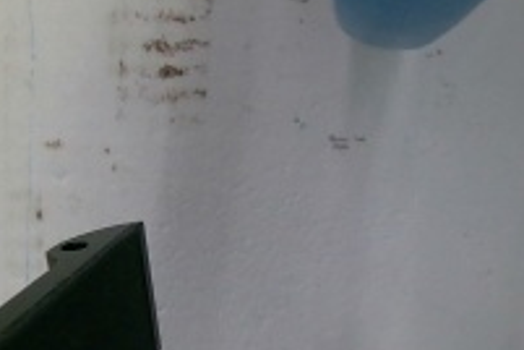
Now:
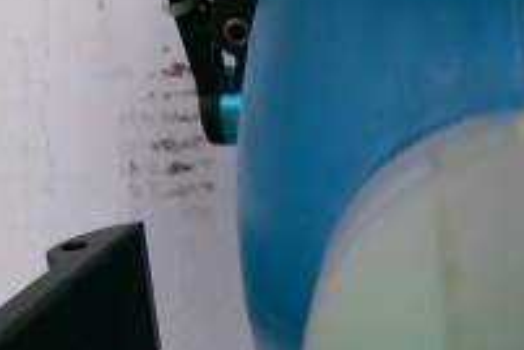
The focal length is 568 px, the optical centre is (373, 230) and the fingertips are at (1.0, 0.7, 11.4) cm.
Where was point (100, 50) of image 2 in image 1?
out of view
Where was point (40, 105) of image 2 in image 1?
out of view
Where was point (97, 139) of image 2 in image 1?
[84, 35]
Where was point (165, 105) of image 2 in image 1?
[160, 4]
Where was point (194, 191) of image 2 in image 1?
[185, 98]
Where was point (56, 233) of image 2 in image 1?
[36, 134]
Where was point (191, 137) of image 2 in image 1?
[186, 39]
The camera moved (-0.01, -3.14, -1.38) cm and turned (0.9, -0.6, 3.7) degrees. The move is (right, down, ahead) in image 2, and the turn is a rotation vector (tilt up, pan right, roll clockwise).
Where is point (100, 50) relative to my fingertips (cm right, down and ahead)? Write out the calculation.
Same point in image 1: out of view, so can't triangulate
Depth by eye ≈ 26.4 cm
Right of the camera = (x − centre x) × depth ÷ focal length = (100 − 373) × 26.4 ÷ 568 = -12.7 cm
Down from the camera = (y − centre y) × depth ÷ focal length = (50 − 230) × 26.4 ÷ 568 = -8.4 cm
From the fingertips = (right, down, depth) − fingertips = (-12.7, -8.4, 26.4) − (1.0, 0.7, 11.4) = (-13.7, -9.1, 15.0) cm
Would closing now pinch that exact spot? no
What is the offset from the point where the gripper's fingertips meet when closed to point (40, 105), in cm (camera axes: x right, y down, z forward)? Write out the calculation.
Same point in image 1: out of view, so can't triangulate
Depth by eye ≈ 26.3 cm
Right of the camera ≈ -15.6 cm
Down from the camera ≈ -5.8 cm
From the fingertips = (right, down, depth) − fingertips = (-15.6, -5.8, 26.3) − (1.0, 0.7, 11.4) = (-16.6, -6.5, 14.9) cm
Would closing now pinch that exact spot? no
